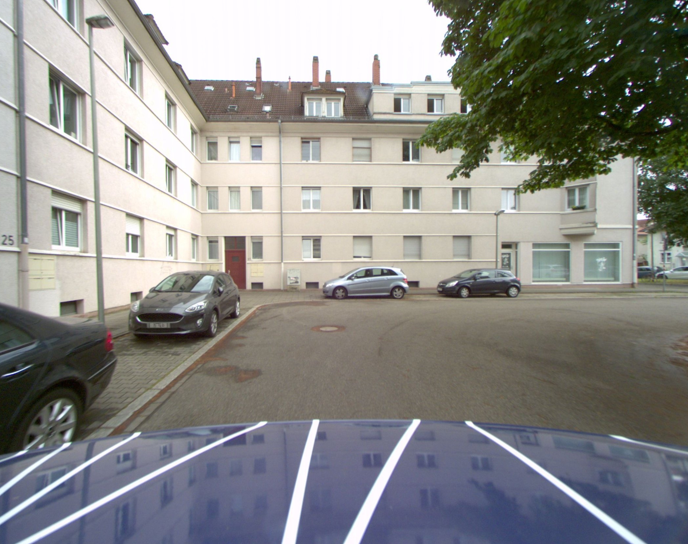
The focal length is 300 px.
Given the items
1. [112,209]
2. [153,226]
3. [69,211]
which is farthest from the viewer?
[153,226]

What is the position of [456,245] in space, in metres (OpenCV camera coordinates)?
(6.86, -1.66, 19.38)

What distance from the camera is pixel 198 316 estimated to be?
6.04 metres

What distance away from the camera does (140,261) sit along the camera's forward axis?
34.3ft

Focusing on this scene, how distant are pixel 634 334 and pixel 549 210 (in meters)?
14.2

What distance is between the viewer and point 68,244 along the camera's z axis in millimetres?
7513

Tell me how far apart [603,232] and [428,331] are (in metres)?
19.4

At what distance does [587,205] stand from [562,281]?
4720 mm

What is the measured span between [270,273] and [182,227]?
218 inches

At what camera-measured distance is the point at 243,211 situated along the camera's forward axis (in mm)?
17392

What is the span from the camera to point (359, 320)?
9.11m

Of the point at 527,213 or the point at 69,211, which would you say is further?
the point at 527,213

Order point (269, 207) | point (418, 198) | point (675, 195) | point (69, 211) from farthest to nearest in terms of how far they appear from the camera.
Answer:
point (675, 195), point (418, 198), point (269, 207), point (69, 211)

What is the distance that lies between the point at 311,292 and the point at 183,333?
12.1 m

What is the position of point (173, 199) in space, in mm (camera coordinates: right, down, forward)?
(-8033, -3367, 13206)

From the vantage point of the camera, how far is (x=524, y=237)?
64.9 feet

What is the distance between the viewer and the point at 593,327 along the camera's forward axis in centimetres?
876

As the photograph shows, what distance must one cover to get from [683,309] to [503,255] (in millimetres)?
8268

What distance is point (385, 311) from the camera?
11127 mm

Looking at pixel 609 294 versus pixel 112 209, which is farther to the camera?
pixel 609 294

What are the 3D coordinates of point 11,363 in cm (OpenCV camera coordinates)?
(-237, 65, 190)

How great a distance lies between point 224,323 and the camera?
860 cm

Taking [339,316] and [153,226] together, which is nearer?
[339,316]
